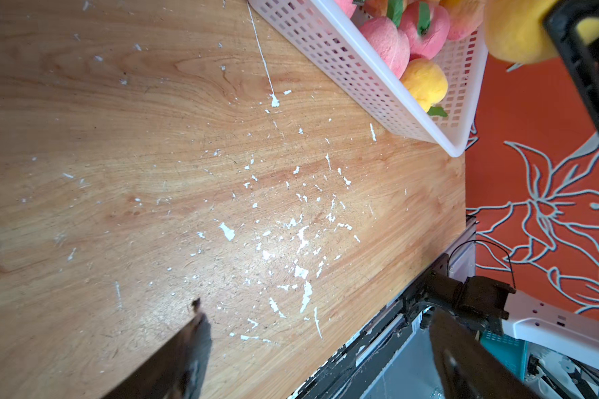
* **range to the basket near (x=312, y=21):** 191mm
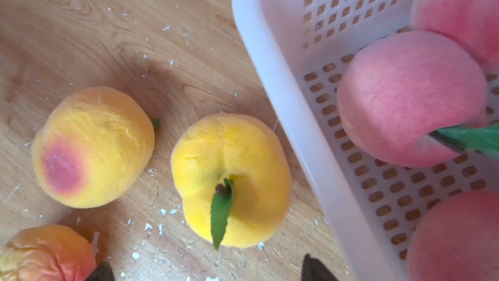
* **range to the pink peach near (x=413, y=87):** 139mm
